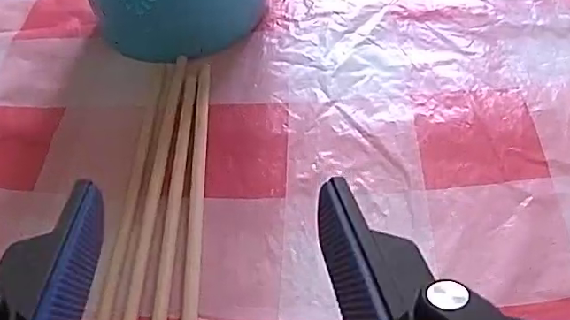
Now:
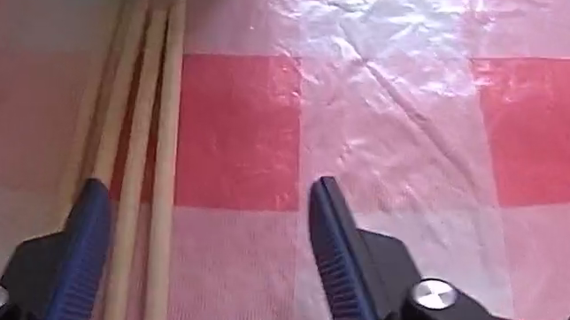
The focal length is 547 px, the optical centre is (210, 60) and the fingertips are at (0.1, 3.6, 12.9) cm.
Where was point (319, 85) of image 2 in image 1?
[301, 120]
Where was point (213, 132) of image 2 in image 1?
[229, 153]
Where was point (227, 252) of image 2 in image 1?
[238, 225]
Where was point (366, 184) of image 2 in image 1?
[331, 179]
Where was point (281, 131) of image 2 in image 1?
[274, 150]
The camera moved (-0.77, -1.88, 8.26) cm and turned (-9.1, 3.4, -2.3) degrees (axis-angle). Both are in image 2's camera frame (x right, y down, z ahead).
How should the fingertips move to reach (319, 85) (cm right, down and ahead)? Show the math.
In image 1: (301, 120)
Lens distortion: small
With the camera's turn undone = (301, 120) rotated by (9.1, -3.4, 2.3) degrees = (267, 36)
Parallax in x = 267 − 319 = -52 px
Pixels from centre = 267 − 210 = 57 px
Depth = (focal length × move right − pixels from centre × move ahead) / parallax = (547 × (-0.77) − 57 × 8.26) / (-52) = (-421.19 − 470.82) / (-52) = -892.01 / (-52) = 17.2 cm
Right of the camera = (x − centre x) × depth / focal length = (319 − 210) × 17.2 / 547 = 3.4 cm
Down from the camera = (y − centre y) × depth / focal length = (85 − 60) × 17.2 / 547 = 0.8 cm
Offset = (right, down, depth) − fingertips = (3.4, 0.8, 17.2) − (0.1, 3.6, 12.9) = (3.3, -2.8, 4.3) cm
Between the fingers? no
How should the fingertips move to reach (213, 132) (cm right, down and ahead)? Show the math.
In image 1: (229, 153)
Lens distortion: small
With the camera's turn undone = (229, 153) rotated by (9.1, -3.4, 2.3) degrees = (194, 65)
Parallax in y = 65 − 132 = -67 px
Pixels from centre = 65 − 60 = 5 px
Depth = (focal length × move down − pixels from centre × move ahead) / parallax = (547 × (-1.88) − 5 × 8.26) / (-67) = (-1028.36 − 41.3) / (-67) = -1069.66 / (-67) = 16.0 cm
Right of the camera = (x − centre x) × depth / focal length = (213 − 210) × 16.0 / 547 = 0.1 cm
Down from the camera = (y − centre y) × depth / focal length = (132 − 60) × 16.0 / 547 = 2.1 cm
Offset = (right, down, depth) − fingertips = (0.1, 2.1, 16.0) − (0.1, 3.6, 12.9) = (0.0, -1.5, 3.1) cm
Between the fingers? no
